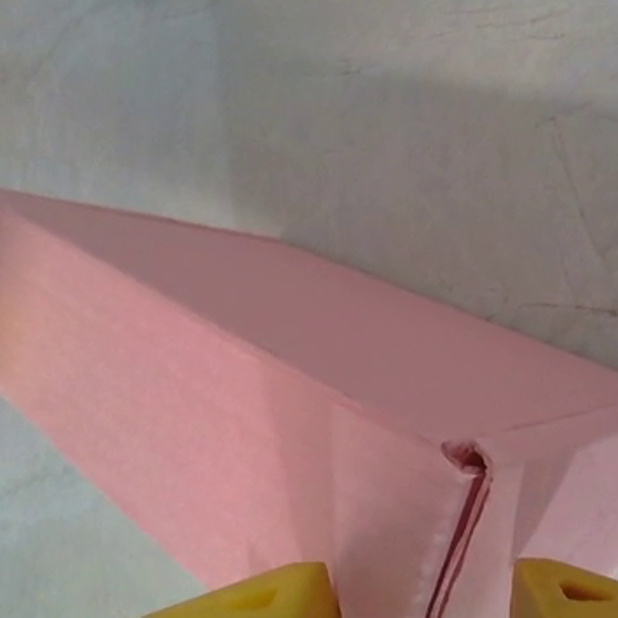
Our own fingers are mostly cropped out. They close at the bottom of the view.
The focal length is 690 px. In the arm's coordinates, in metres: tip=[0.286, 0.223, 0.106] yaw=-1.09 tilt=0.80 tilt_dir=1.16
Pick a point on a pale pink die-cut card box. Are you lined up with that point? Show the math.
Pale pink die-cut card box: pixel (276, 407)
Spot straight below the gripper: (416, 599)
Offset right in the image ≈ -0.018 m
Offset up in the image ≈ 0.026 m
Image right, in the arm's axes = (cos(yaw), sin(yaw)) = (cos(-1.09), sin(-1.09)) = (0.462, -0.887)
Image up, in the arm's axes = (-sin(yaw), cos(yaw)) = (0.887, 0.462)
Move = offset right × image right + offset up × image up = -0.018 × (0.462, -0.887) + 0.026 × (0.887, 0.462) = (0.015, 0.028) m
Goal = tip + move = (0.286, 0.223) + (0.015, 0.028) = (0.301, 0.251) m
Distance to move = √(0.015² + 0.028²) = 0.032 m
Lined up (within 0.02 m)? 0.032 ≥ 0.02, so no
